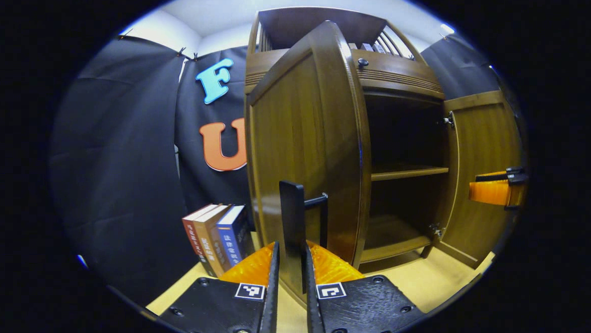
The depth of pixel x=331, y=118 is 13 cm.
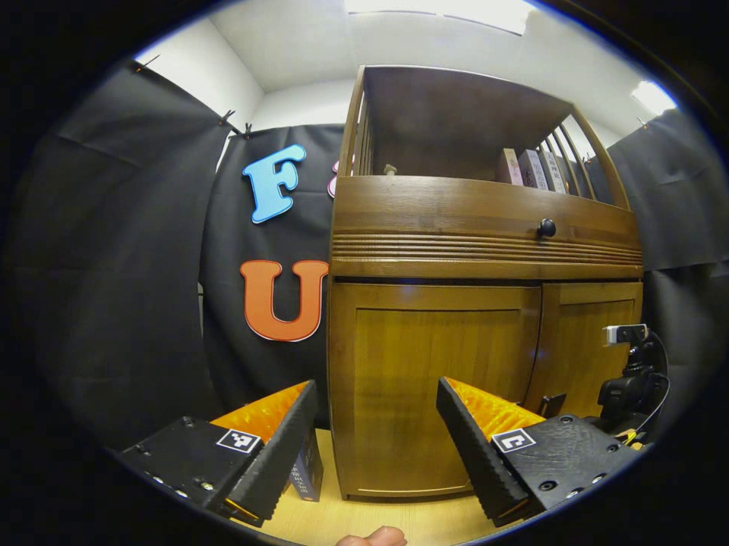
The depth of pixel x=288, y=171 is 75 cm.
